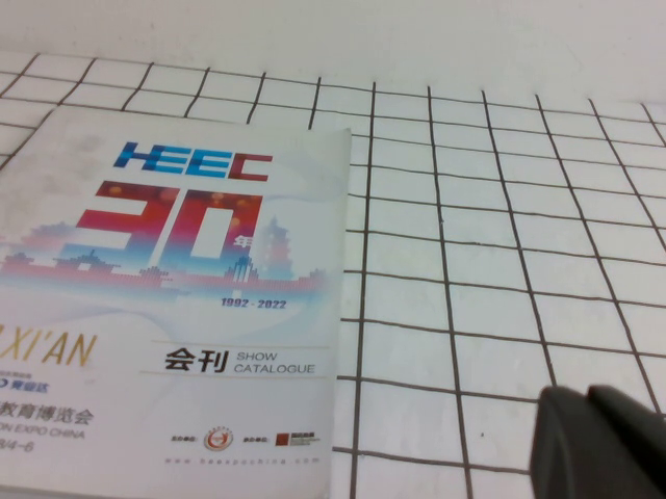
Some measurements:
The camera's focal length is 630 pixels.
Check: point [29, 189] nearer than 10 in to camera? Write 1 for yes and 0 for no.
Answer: 0
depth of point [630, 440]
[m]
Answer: About 0.093 m.
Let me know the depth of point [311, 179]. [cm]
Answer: About 41.5 cm.
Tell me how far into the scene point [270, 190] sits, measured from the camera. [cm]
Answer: About 39.7 cm.
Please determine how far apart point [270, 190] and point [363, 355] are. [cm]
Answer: About 13.6 cm.
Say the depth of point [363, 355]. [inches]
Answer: About 12.3 in.
